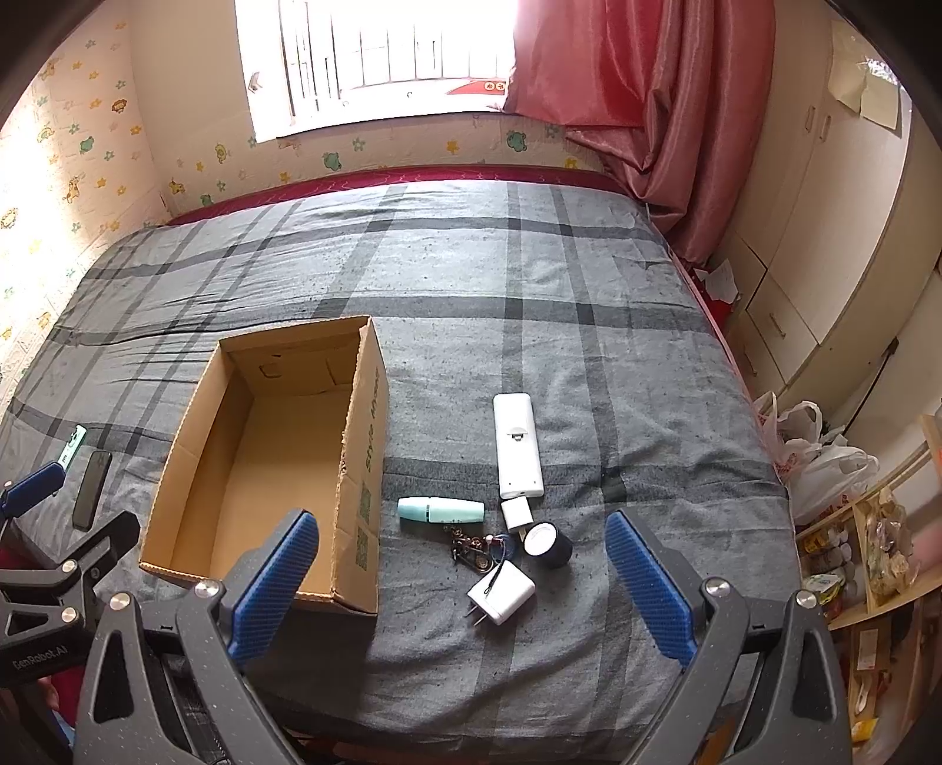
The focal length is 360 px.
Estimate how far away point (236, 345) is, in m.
0.392
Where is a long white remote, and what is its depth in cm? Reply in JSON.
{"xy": [517, 443], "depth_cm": 40.0}
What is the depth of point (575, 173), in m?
1.058
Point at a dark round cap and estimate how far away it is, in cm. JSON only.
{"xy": [547, 545], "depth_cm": 30.3}
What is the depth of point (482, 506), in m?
0.356
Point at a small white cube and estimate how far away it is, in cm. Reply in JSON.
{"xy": [517, 514], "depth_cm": 34.5}
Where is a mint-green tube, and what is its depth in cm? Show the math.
Pixel: (440, 511)
Endpoints: (396, 508), (484, 512)
Size in the image = √((484 - 396)² + (512 - 508)²) = 88 px
Physical size ≈ 8.9 cm
Distance = focal length × physical size / size in the image = 360 × 8.9 / 88 = 36.4 cm
